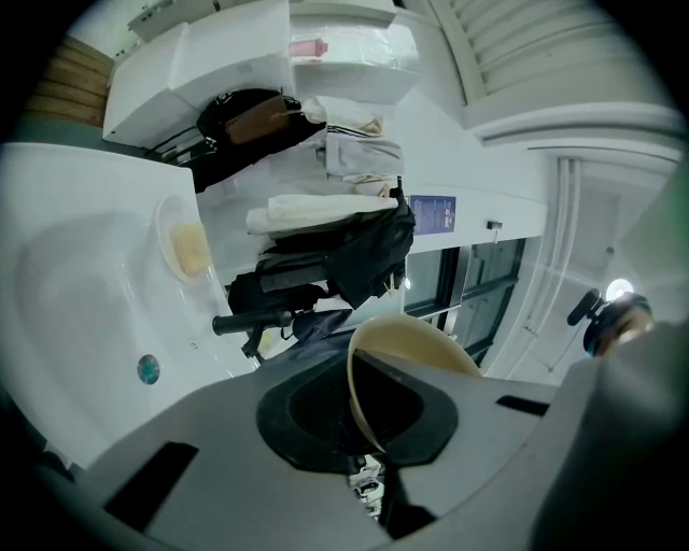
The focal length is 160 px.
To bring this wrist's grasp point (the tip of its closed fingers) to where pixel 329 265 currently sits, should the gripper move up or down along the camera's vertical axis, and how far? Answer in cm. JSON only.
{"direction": "up", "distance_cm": 8.2}

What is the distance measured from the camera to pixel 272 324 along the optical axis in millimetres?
303

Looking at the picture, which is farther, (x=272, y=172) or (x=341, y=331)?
(x=341, y=331)

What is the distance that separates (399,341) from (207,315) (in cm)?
37.1

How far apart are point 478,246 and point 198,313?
9.270ft

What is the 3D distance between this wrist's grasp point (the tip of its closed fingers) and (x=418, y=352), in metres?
0.06

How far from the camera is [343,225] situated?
69.7 cm

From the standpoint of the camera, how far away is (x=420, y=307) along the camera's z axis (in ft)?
6.71

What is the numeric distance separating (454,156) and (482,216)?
0.65m

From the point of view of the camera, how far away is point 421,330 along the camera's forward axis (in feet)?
0.44

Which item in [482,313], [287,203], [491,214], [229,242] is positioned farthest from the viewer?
[482,313]

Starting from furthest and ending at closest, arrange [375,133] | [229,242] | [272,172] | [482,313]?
[482,313]
[229,242]
[272,172]
[375,133]

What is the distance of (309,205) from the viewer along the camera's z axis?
0.58m

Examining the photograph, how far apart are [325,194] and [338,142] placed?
1.277 feet

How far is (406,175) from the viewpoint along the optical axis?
3.288 ft

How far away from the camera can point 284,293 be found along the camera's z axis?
2.540 feet

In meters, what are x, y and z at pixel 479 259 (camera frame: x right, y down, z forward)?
(2.008, -0.190, 2.084)

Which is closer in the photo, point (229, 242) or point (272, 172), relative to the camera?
point (272, 172)

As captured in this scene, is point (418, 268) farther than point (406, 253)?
Yes

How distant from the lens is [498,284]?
7.762 ft

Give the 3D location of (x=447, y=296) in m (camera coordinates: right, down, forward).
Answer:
(1.303, 0.318, 1.931)

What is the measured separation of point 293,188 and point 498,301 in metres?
3.91

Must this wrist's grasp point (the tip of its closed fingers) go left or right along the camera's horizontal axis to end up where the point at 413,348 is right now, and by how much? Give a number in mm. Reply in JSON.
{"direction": "right", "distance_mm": 52}

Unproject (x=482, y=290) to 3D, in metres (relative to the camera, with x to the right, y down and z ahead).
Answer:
(2.278, 0.300, 2.281)

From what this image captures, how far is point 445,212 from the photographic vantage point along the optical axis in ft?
3.83

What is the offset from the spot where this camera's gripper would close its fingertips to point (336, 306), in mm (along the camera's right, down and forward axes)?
(-71, 132, 766)

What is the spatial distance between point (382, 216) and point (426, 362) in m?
0.71
